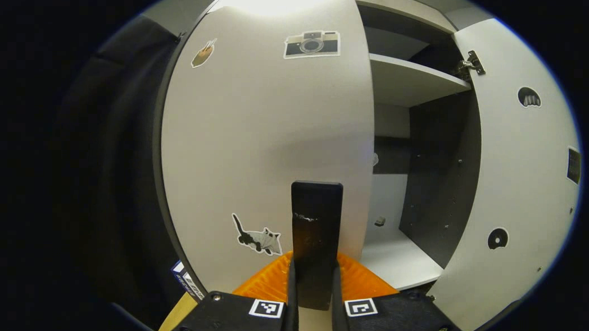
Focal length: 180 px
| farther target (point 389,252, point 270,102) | Point 389,252. |
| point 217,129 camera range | 7.1 inches. |
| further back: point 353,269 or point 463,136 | Point 463,136. |
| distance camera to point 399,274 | 11.0 inches. |
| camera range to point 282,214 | 7.2 inches. |
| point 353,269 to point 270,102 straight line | 7.2 inches. |
